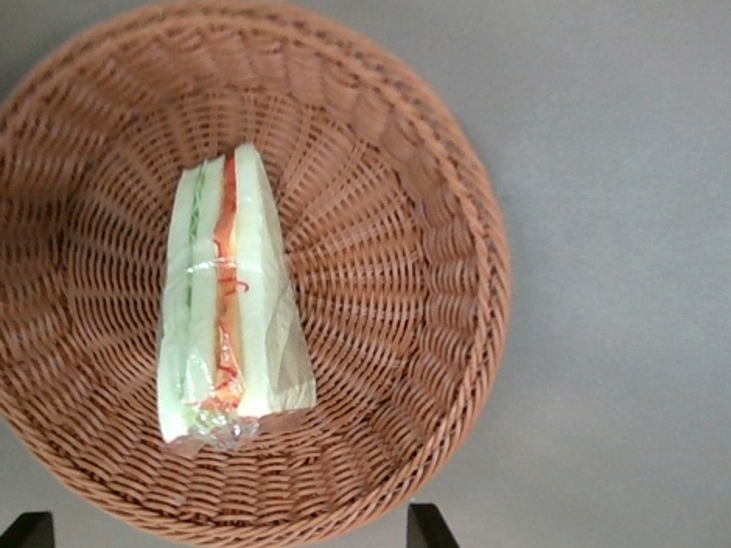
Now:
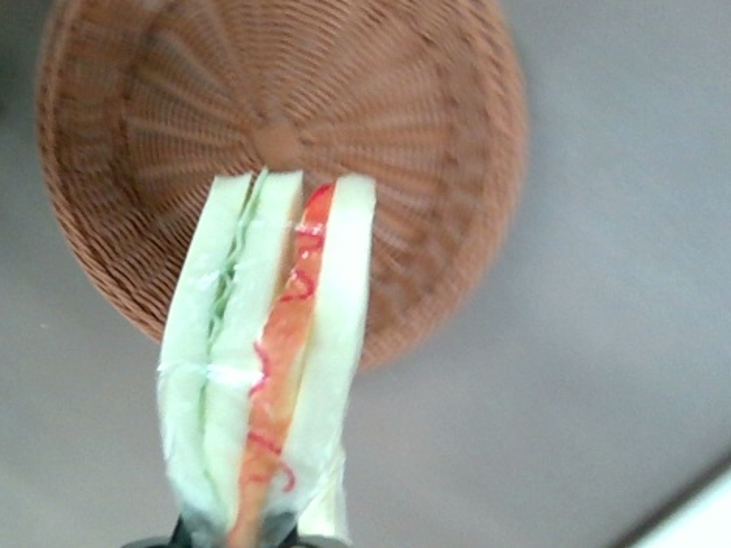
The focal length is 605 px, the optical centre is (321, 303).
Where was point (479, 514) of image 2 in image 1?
out of view
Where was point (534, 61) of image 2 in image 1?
[488, 145]
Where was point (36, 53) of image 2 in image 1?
out of view
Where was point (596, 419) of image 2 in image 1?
[647, 500]
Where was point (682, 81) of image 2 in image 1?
[644, 135]
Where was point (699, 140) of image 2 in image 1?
[678, 190]
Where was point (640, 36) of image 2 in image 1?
[590, 99]
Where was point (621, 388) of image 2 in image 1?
[665, 461]
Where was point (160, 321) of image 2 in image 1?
[145, 507]
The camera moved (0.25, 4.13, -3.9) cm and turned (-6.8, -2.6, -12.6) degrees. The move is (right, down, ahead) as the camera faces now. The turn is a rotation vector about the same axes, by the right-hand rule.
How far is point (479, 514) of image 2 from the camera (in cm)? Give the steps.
In image 1: out of view, so can't triangulate
Estimated depth ≈ 46.6 cm
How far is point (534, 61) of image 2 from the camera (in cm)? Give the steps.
In image 1: (488, 145)
Lens distortion: small
Corrected for the turn = (488, 145) rotated by (6.8, 2.6, 12.6) degrees = (565, 109)
Disparity in y = 109 − 61 = 48 px
Pixels from centre = 109 − 303 = -194 px
Depth = (focal length × move down − pixels from centre × move ahead) ÷ disparity = (605 × 4.13 − (-194) × (-3.9)) ÷ 48 = (2498.65 − 756.6) ÷ 48 = 1742.05 ÷ 48 = 36.3 cm
